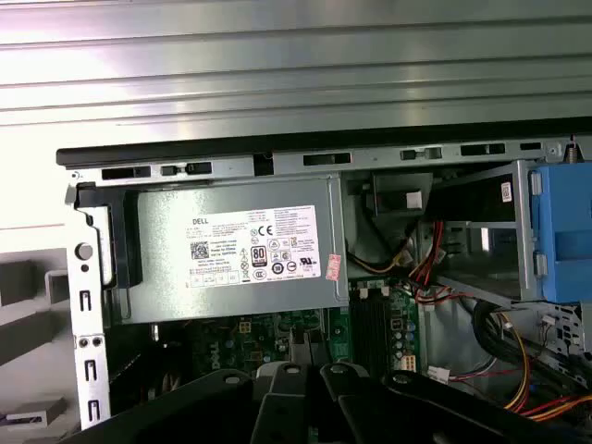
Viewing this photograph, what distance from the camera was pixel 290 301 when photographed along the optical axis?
217 millimetres

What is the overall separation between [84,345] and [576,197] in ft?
0.952

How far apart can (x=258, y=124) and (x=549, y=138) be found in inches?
9.87

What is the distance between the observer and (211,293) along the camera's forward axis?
0.215m

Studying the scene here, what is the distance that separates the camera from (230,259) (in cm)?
21.5

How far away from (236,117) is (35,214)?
22.4cm

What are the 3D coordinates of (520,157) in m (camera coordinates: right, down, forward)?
(0.133, -0.042, 0.214)

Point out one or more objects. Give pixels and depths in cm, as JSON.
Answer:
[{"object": "power supply", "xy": [231, 245], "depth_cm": 21.5}]

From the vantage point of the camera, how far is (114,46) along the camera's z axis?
36.5 centimetres

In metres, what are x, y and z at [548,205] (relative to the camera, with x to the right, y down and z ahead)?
(0.149, -0.014, 0.213)

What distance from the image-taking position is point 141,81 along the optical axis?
36.7 centimetres

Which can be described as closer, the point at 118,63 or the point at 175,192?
the point at 175,192

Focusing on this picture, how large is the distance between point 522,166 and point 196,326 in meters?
0.298

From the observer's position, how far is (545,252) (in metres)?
0.216

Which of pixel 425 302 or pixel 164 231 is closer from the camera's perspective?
pixel 164 231

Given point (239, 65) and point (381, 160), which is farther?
point (239, 65)

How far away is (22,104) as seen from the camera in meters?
0.363

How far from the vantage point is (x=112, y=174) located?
0.202 metres
